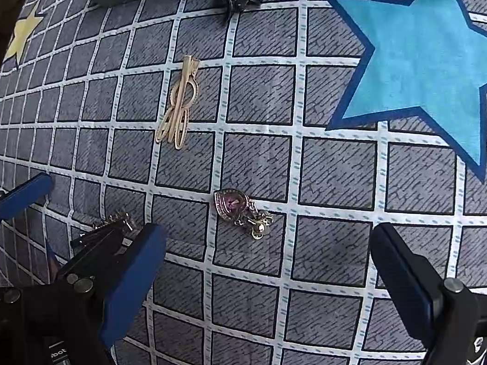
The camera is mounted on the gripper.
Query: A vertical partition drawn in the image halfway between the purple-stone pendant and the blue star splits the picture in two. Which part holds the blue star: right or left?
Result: Right
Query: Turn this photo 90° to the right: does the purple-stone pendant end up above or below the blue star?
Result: Above
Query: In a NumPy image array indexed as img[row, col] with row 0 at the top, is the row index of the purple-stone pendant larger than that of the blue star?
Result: Yes
